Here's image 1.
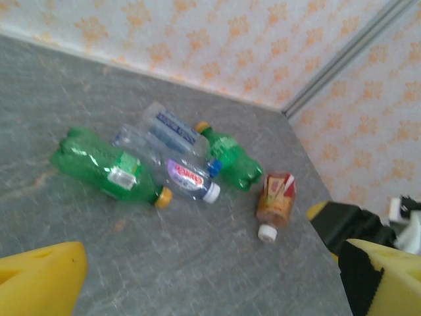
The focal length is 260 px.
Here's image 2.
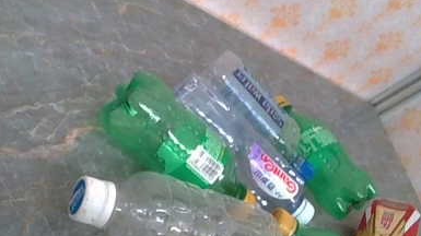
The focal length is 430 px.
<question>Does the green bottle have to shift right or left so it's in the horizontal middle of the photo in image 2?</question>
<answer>right</answer>
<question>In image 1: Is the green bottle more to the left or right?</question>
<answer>left</answer>
